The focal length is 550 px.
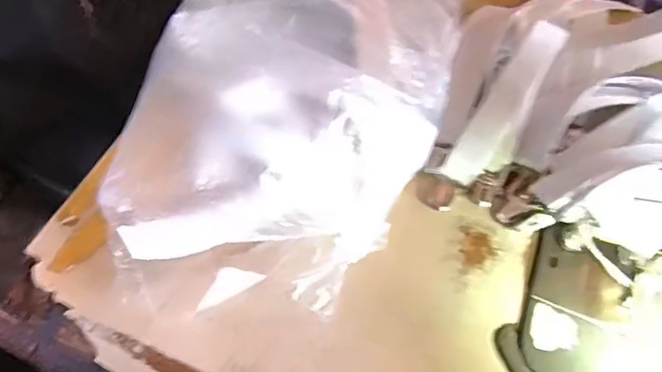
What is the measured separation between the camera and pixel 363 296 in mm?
357

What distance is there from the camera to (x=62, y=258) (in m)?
0.346

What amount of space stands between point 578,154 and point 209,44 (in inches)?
10.92

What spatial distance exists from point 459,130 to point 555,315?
144 mm

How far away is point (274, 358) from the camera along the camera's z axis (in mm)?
336

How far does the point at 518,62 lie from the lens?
1.422 feet

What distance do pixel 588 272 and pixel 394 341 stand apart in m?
0.149

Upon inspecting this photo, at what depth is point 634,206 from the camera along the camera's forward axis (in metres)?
0.421

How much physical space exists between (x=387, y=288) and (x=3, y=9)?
2.536 ft

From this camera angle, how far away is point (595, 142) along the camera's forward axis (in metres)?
0.424

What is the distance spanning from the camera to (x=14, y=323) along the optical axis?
340mm

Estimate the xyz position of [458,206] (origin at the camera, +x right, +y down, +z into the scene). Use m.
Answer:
(0.091, 0.014, 0.410)

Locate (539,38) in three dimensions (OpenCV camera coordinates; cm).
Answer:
(16.1, -11.5, 44.2)

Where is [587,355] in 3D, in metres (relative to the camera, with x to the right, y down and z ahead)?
(0.158, 0.105, 0.362)

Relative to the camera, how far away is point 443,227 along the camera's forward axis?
39.8 cm

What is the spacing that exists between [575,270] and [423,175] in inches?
4.71

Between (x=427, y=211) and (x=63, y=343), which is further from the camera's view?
(x=427, y=211)

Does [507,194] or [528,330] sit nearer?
[528,330]

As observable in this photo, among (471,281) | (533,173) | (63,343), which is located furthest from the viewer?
(533,173)

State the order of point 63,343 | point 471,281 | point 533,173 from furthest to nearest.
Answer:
point 533,173, point 471,281, point 63,343

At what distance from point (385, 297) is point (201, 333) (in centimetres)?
11.9

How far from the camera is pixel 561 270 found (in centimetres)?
39.4

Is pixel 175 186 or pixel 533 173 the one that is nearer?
pixel 175 186
